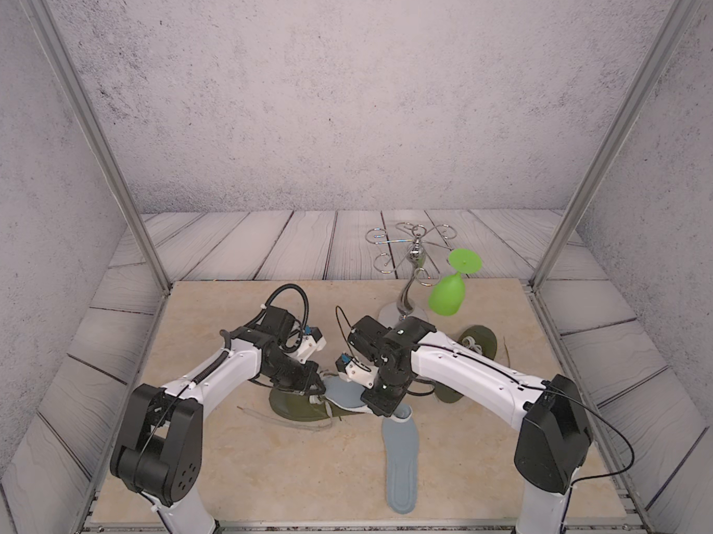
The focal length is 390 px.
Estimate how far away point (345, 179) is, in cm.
101.2
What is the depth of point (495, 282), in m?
1.25
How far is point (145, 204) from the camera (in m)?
1.06
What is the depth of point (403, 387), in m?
0.72
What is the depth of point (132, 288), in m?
1.08
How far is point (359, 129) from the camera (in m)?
0.92
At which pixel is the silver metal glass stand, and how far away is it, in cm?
(419, 240), 90.1 cm
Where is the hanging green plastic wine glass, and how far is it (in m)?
(445, 295), 0.968 m
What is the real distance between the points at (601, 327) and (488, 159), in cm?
50.9
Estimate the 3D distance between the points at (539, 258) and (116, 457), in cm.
120.4
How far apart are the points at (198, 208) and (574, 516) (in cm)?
114.6
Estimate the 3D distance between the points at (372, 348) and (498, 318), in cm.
63.3
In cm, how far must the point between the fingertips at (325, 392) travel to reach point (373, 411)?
11.8
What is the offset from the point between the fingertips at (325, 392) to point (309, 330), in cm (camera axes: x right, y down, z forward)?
-3.5, -13.8, -2.1
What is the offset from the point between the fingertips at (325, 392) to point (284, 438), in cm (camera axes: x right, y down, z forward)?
-9.6, 11.4, 4.2
